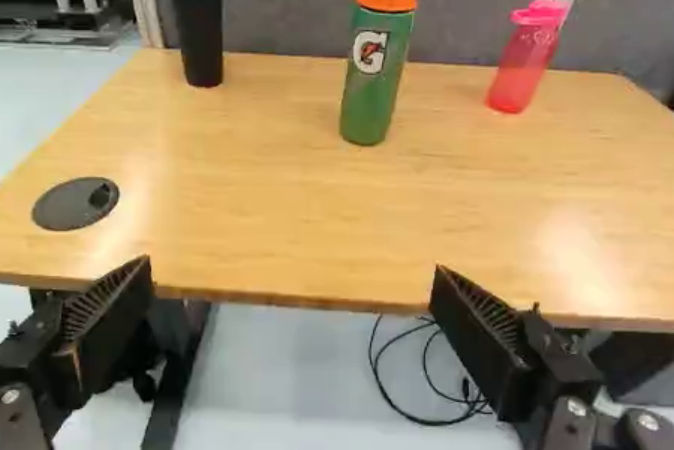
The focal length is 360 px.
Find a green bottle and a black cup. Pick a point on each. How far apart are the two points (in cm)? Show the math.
Green bottle: at (369, 78), depth ≈ 45.2 cm
Black cup: at (196, 30), depth ≈ 57.1 cm
Gap across the image ≈ 27.4 cm
Depth gap = 57.1 − 45.2 = 11.9 cm
Total distance = √(gap across the image² + depth gap²) = √(27.4² + 11.9²) = 29.9 cm
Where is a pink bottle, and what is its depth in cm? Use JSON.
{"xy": [524, 59], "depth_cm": 54.9}
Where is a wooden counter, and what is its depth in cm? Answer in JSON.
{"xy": [247, 189], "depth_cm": 43.3}
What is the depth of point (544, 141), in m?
0.541
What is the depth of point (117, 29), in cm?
270.3
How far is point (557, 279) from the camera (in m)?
0.348
